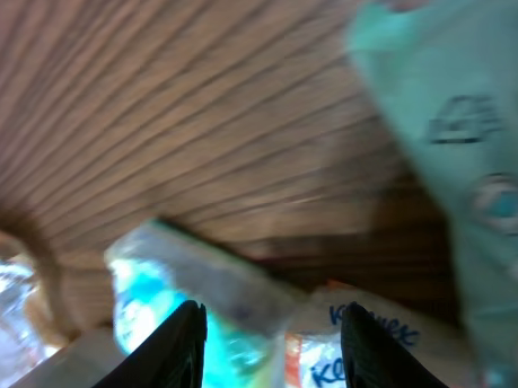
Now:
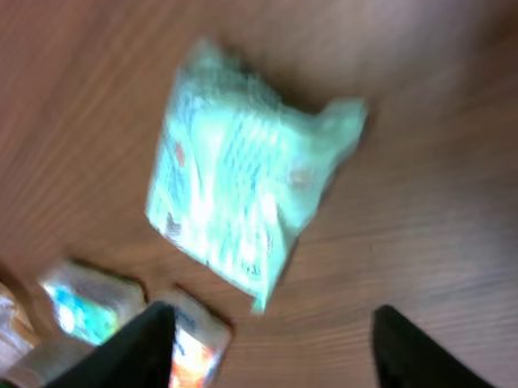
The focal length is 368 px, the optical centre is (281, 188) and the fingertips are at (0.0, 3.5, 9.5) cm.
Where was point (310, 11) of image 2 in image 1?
out of view
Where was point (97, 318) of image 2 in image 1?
[219, 345]
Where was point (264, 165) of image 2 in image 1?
out of view
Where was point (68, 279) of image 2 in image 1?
[159, 252]
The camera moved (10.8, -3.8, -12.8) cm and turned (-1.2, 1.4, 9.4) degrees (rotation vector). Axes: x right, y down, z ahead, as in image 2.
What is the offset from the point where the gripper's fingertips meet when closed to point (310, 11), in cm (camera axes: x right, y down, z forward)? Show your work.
Match in image 1: out of view, so can't triangulate
Estimated depth ≈ 13.3 cm
Right of the camera = (x - centre x) · depth / focal length = (310 - 281) · 13.3 / 368 = 1.0 cm
Down from the camera = (y - centre y) · depth / focal length = (11 - 188) · 13.3 / 368 = -6.4 cm
From the fingertips = (right, down, depth) - fingertips = (1.0, -6.4, 13.3) - (0.0, 3.5, 9.5) = (1.0, -9.9, 3.8) cm
Between the fingers? no
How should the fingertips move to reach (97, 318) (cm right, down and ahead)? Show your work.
Match in image 1: (219, 345)
Lens distortion: small
Corrected for the turn = (219, 345) rotated by (1.2, -1.4, -9.4) degrees = (236, 345)
Disparity in x = 236 - 97 = 139 px
Pixels from centre = 236 - 281 = -45 px
Depth = (focal length · move right - pixels from centre · move ahead) / disparity = (368 · 10.8 - (-45) · (-12.8)) / 139 = (3974.4 - 576) / 139 = 3398.4 / 139 = 24.4 cm
Right of the camera ≈ -12.3 cm
Down from the camera ≈ 8.8 cm
From the fingertips = (right, down, depth) - fingertips = (-12.3, 8.8, 24.4) - (0.0, 3.5, 9.5) = (-12.3, 5.3, 14.9) cm
Between the fingers? no
